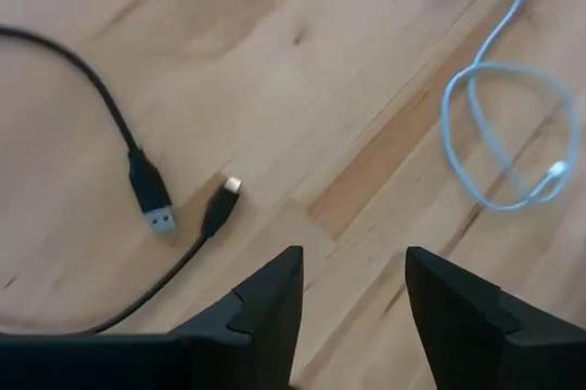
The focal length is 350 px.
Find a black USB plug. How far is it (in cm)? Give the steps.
Location: (145, 179)
Opposite edges: (134, 149), (166, 232)
Size in pixels = sqrt((166 - 134)^2 + (232 - 149)^2) = 89 px
Physical size ≈ 4.7 cm
Depth = focal length * physical size / size in pixels = 350 * 4.7 / 89 = 18.5 cm
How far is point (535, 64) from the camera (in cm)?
31.2
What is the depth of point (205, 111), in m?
0.198
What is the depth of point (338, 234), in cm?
23.9
